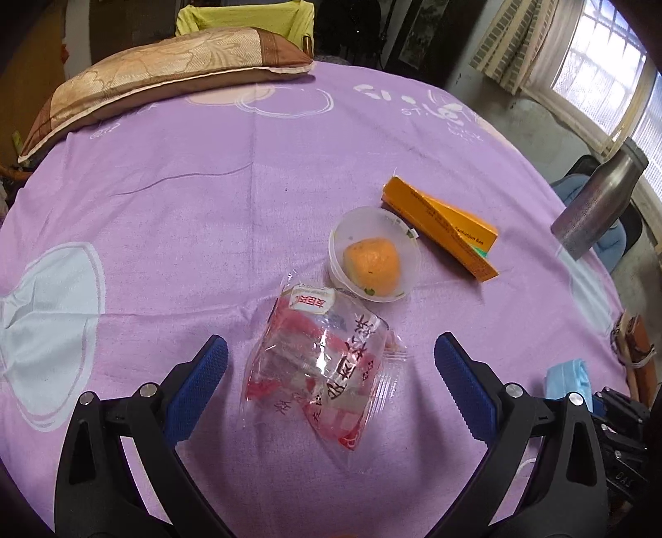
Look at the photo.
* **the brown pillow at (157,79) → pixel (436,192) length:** 44.3 cm.
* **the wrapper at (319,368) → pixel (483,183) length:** 31.1 cm.
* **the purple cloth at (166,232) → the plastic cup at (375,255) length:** 14.5 cm.
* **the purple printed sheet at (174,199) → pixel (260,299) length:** 11.8 cm.
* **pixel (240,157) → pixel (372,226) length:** 15.4 cm.
